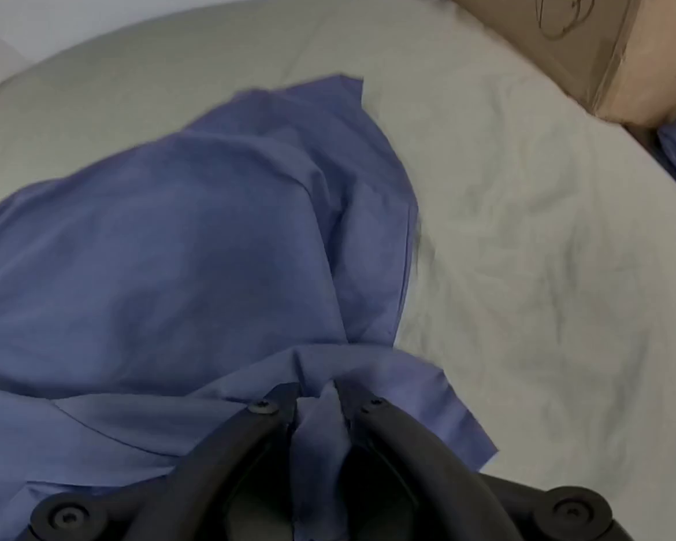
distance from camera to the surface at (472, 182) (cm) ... 22.2
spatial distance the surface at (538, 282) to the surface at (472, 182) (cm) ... 8.8
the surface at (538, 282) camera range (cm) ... 17.7
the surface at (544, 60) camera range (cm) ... 37.8
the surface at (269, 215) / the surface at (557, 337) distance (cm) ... 17.8
